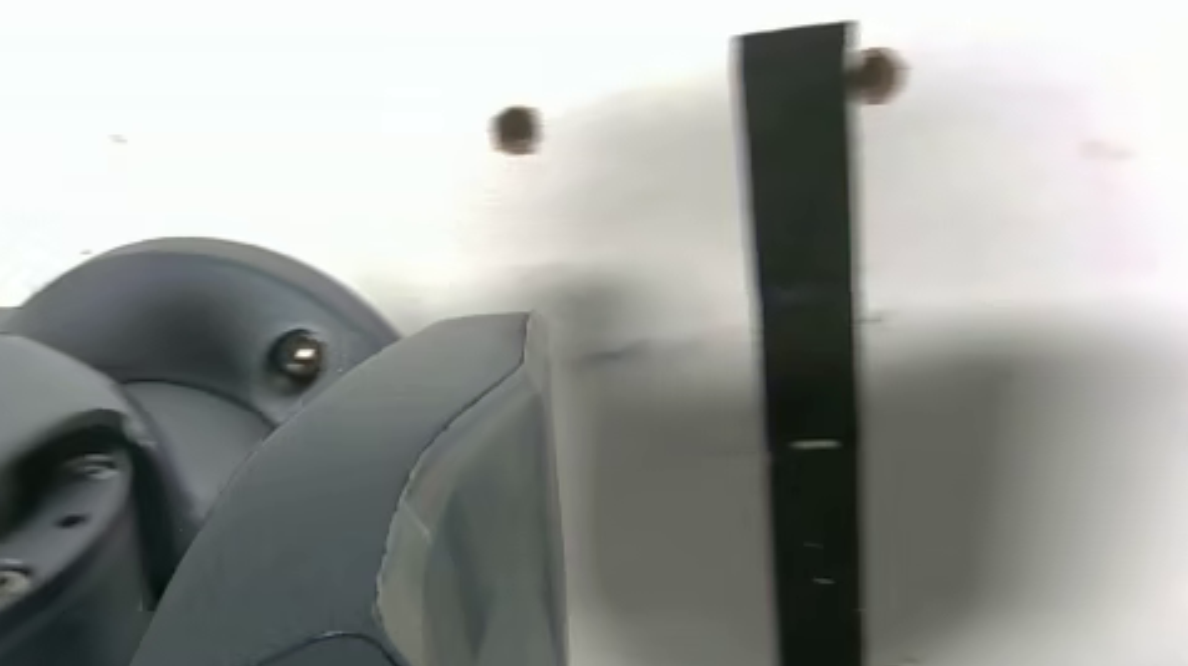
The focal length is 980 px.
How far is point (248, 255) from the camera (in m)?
0.190
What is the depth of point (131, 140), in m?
0.187
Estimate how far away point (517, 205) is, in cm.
18.6
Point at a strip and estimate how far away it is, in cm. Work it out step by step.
Location: (807, 365)
Endpoints: (763, 362), (858, 361)
Apparent span = √((858 − 763)² + (362 − 361)²) = 95 px
Physical span ≈ 1.9 cm
Depth = focal length × physical span ÷ apparent span = 980 × 1.9 ÷ 95 = 19.6 cm
